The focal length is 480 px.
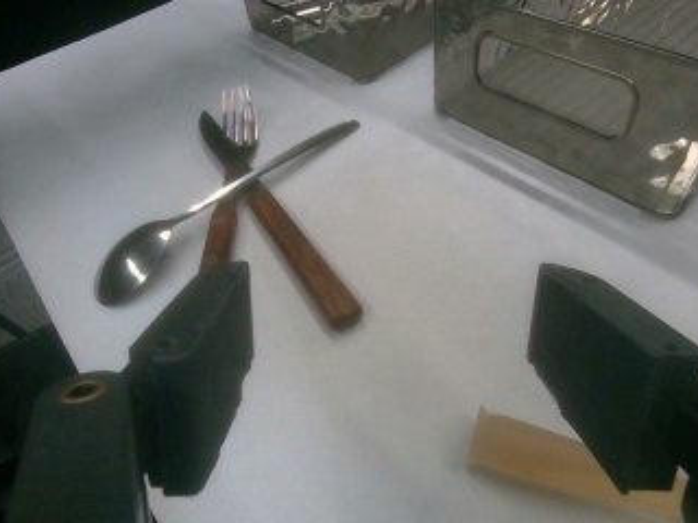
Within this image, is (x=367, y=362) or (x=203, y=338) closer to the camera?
(x=203, y=338)

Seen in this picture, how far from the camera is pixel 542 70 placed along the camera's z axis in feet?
0.73

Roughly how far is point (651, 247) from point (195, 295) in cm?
21.1

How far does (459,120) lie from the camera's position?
287mm

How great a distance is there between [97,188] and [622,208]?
30.1cm

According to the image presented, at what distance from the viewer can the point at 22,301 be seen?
1.08 meters

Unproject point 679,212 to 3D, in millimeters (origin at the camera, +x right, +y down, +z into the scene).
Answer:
(154, -23, 220)

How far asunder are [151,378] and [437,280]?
0.552 ft

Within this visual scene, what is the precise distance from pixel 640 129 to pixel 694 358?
0.564 ft

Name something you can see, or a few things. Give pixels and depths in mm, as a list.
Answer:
- spoon [136, 260]: 241 mm
- wooden-handled knife [295, 256]: 226 mm
- fork [238, 112]: 312 mm
- small wooden block [535, 458]: 154 mm

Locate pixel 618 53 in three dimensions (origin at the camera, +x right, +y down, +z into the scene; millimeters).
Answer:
(108, -84, 190)

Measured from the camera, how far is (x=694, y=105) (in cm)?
18.2

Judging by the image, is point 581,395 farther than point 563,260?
No

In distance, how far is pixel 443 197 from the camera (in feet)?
0.83

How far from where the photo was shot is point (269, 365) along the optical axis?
0.20 meters

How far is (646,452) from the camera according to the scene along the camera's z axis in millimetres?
70

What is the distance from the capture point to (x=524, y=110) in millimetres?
243

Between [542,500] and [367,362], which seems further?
[367,362]
